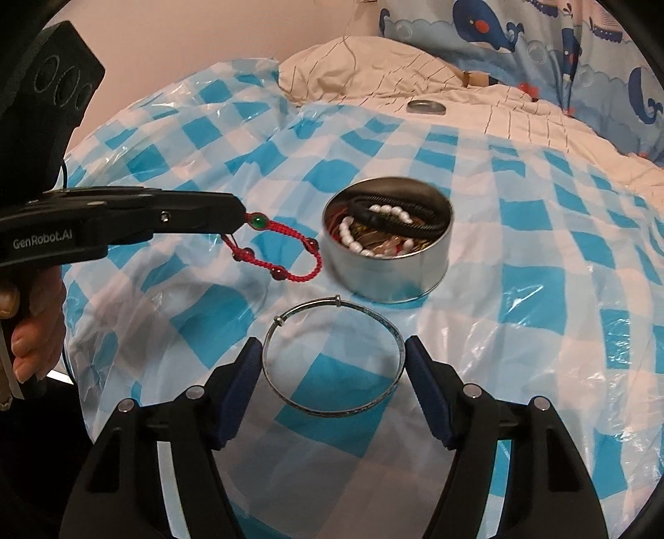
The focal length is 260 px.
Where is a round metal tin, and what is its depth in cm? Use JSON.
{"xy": [394, 275], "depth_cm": 16.0}
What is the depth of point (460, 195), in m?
0.244
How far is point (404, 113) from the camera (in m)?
0.485
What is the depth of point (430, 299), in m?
0.172
